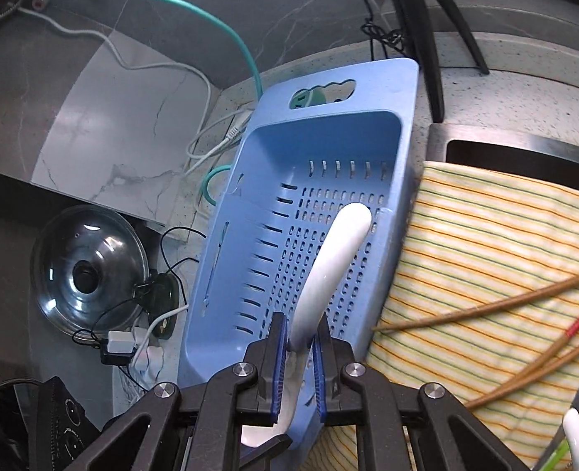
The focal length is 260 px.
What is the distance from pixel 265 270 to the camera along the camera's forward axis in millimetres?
288

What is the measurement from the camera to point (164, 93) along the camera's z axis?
1.212 ft

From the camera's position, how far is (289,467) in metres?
0.130

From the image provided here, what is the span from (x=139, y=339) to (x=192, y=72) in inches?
20.53

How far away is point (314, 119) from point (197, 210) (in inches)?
12.40

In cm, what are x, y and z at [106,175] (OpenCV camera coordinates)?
(-29.5, -10.2, 33.1)

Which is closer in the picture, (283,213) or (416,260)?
(416,260)

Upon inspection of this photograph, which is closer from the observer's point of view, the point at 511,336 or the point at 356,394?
the point at 356,394

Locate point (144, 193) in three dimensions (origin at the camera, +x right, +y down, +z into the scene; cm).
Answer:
(-24.8, -7.5, 38.8)

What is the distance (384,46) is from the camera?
0.192 meters

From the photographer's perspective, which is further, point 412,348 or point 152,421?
point 412,348

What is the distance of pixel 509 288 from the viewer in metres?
0.117

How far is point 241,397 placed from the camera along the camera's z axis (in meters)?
0.070

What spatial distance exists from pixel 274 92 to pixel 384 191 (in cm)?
16.1

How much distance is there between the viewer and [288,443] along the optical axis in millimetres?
117

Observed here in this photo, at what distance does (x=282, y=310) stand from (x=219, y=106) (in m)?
0.405

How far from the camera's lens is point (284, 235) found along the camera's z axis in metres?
0.284
